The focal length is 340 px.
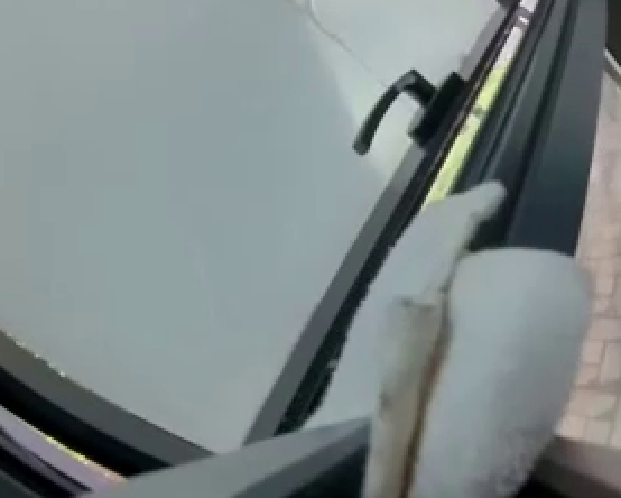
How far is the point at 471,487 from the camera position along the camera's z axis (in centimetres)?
6.4

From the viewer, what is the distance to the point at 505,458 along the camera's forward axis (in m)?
0.062

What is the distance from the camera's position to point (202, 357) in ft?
0.801

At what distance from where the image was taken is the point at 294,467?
7.3cm

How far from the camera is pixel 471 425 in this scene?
2.62 inches

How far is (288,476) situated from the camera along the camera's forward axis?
0.230 feet

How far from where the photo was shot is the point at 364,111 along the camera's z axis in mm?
321

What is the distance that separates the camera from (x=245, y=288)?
26.0 centimetres

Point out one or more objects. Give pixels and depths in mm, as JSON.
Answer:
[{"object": "cloth", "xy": [462, 425], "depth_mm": 68}]
